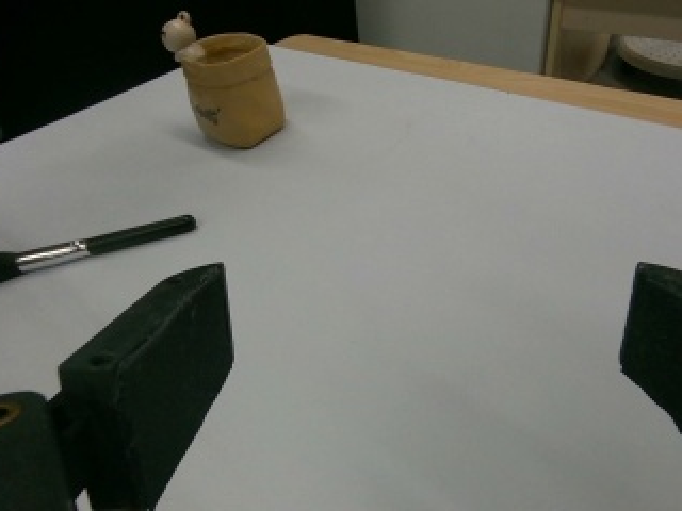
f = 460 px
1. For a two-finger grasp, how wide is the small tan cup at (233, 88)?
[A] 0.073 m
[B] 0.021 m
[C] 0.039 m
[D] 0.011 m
A
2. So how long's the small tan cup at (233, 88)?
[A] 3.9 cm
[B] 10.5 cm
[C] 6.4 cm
B
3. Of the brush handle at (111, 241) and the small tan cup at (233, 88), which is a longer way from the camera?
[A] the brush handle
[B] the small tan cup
B
